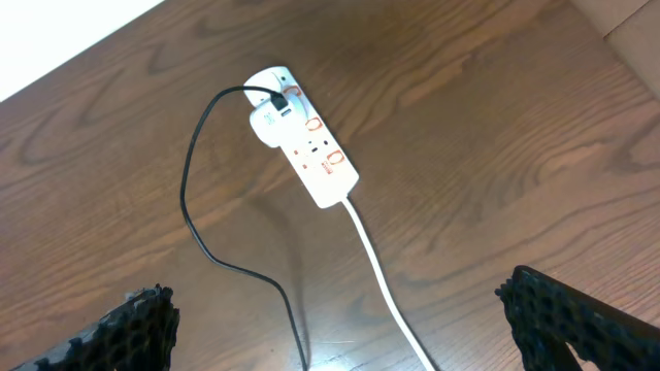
Question: What's the distance from my viewpoint to the spot at pixel (332,165)?
A: 427 mm
B: 298 mm
Answer: A: 427 mm

Question: I want to know how far the spot at pixel (291,311) is from the camera.
A: 432 mm
B: 218 mm
Answer: A: 432 mm

Question: Where along the depth axis is the spot at pixel (175,46), counting from the camera?
A: 506 mm
B: 238 mm
C: 112 mm
D: 52 mm
Answer: A: 506 mm

Question: What distance separates the spot at pixel (283,285) from the camera?
A: 873 mm
B: 220 mm
C: 438 mm
D: 1739 mm
Answer: C: 438 mm

Question: How far does the spot at pixel (629,225) lie from the point of view of this shot?
A: 407 mm
B: 246 mm
Answer: A: 407 mm

Question: I'd like the distance from the camera to the spot at pixel (321,335).
A: 424 mm
B: 716 mm
Answer: A: 424 mm

